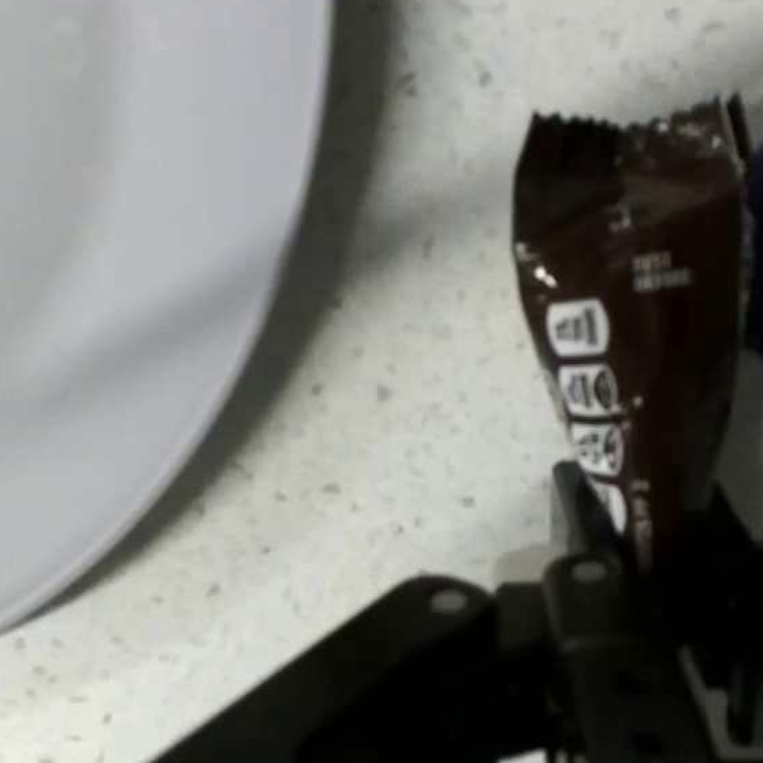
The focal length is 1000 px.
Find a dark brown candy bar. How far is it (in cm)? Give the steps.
Pixel: (628, 190)
Edge pixels: (535, 340), (740, 334)
Apparent size = √((740 - 535)² + (340 - 334)²) = 205 px
Physical size ≈ 2.6 cm
Depth = focal length × physical size / apparent size = 1000 × 2.6 / 205 = 12.7 cm
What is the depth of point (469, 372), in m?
0.172
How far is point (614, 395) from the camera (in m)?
0.127
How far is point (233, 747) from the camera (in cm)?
9.5
